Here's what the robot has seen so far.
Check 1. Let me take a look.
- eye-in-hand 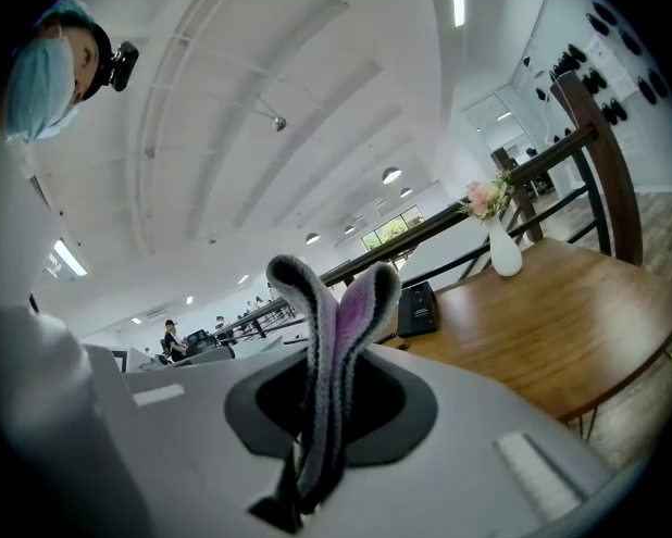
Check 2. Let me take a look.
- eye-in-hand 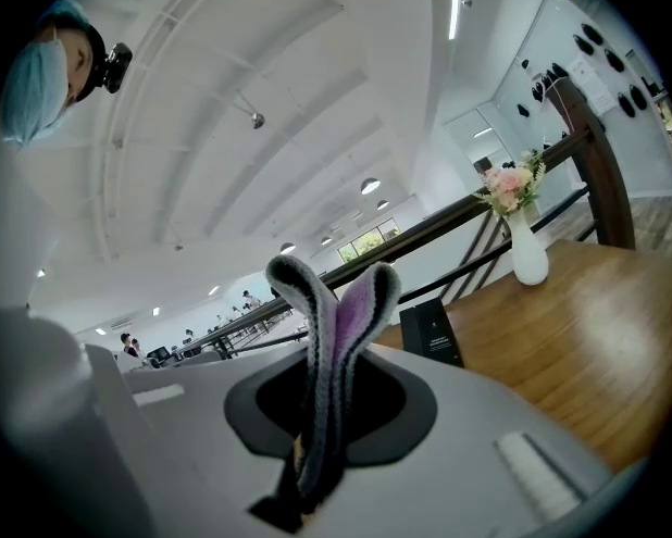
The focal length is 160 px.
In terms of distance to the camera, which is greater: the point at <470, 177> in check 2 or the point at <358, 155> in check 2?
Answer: The more distant is the point at <358, 155> in check 2.
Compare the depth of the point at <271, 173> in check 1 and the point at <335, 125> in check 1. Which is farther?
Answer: The point at <271, 173> in check 1 is more distant.
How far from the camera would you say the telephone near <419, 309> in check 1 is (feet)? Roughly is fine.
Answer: Somewhere near 2 ft.
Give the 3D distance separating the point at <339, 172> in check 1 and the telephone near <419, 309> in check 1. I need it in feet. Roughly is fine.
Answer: Just about 18 ft.
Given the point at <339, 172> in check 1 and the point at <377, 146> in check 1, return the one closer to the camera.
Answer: The point at <377, 146> in check 1 is nearer the lens.
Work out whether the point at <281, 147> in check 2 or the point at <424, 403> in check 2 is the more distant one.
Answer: The point at <281, 147> in check 2.
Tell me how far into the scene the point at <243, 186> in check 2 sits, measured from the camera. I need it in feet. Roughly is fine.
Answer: I'd estimate 13 ft.
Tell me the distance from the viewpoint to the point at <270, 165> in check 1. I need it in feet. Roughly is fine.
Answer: Roughly 12 ft.
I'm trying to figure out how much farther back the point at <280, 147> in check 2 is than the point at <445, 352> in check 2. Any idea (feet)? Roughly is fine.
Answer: Around 10 ft, I think.
